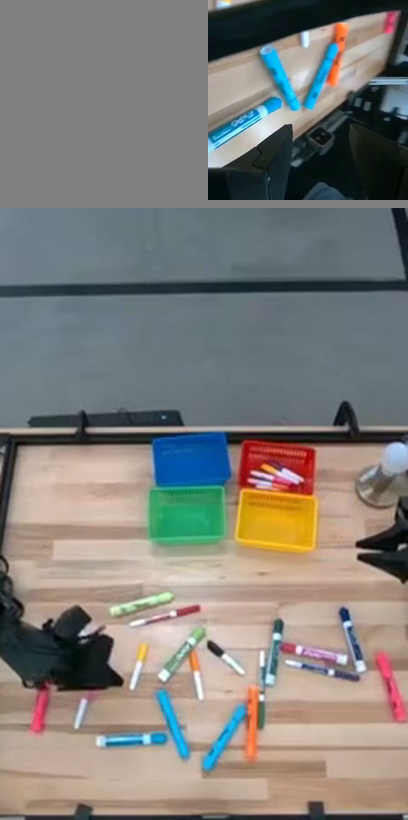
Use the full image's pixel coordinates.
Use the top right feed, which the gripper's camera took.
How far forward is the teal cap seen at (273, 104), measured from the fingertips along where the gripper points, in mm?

135

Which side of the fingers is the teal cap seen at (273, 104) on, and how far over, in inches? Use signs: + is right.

-2.2

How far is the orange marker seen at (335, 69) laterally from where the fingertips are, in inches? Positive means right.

1.8

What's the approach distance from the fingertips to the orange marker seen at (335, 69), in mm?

249

